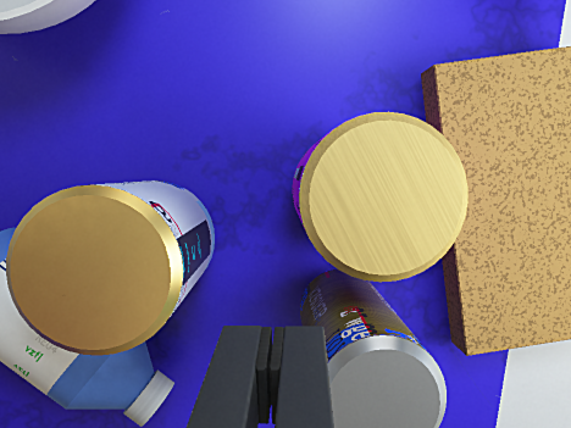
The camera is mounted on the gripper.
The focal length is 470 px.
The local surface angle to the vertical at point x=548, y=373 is 90°.
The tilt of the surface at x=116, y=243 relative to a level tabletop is 0°.
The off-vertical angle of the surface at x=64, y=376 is 86°.
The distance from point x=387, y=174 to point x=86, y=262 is 13.2cm.
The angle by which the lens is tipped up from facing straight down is 5°.
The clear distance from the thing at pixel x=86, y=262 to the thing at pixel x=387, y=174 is 5.4cm.
